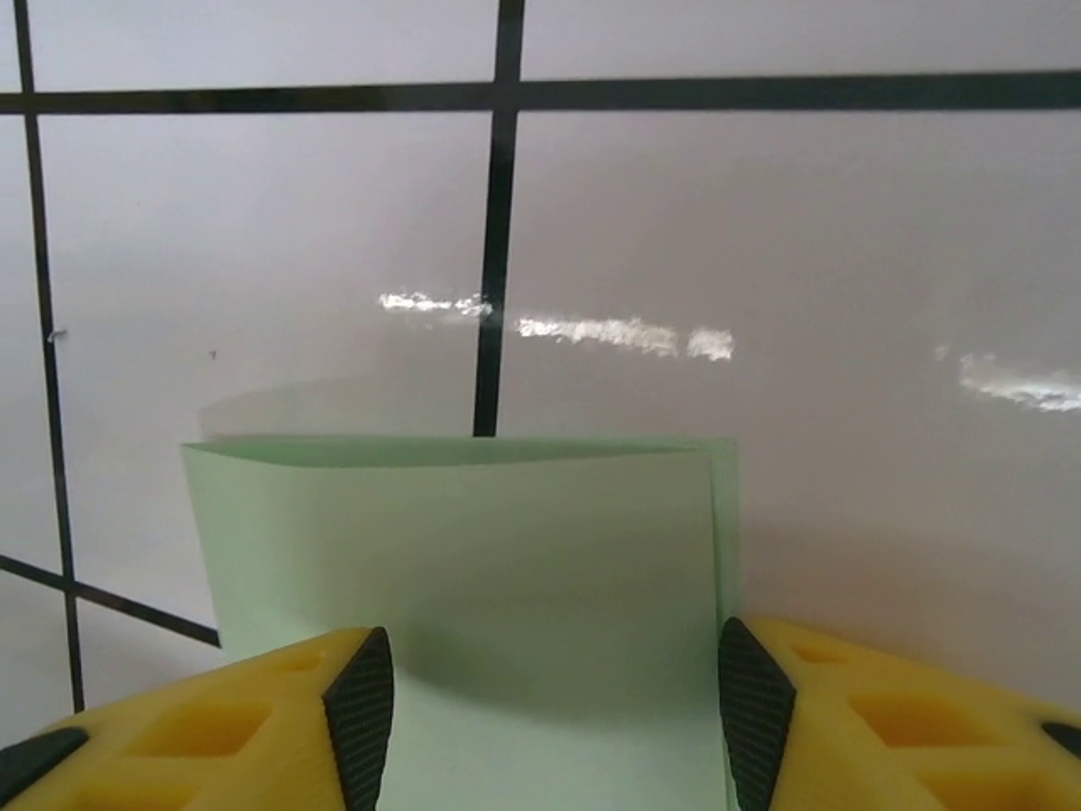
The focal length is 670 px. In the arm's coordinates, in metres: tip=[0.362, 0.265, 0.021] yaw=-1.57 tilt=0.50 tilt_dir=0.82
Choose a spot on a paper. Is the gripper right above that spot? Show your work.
Paper: pixel (537, 578)
Going straight down, the gripper lands at: (574, 633)
Gap right in the image ~ -0.006 m
Gap up in the image ~ 0.008 m
Image right, in the arm's axes = (cos(yaw), sin(yaw)) = (cos(-1.57), sin(-1.57)) = (0.001, -1.000)
Image up, in the arm's axes = (-sin(yaw), cos(yaw)) = (1.000, 0.001)
Move = gap right * image right + gap up * image up = -0.006 * (0.001, -1.000) + 0.008 * (1.000, 0.001) = (0.008, 0.006) m
Goal = tip + move = (0.362, 0.265) + (0.008, 0.006) = (0.370, 0.271) m
Distance to move = sqrt(0.008**2 + 0.006**2) = 0.010 m
Lined up (within 0.02 m)? 0.010 < 0.02, so yes
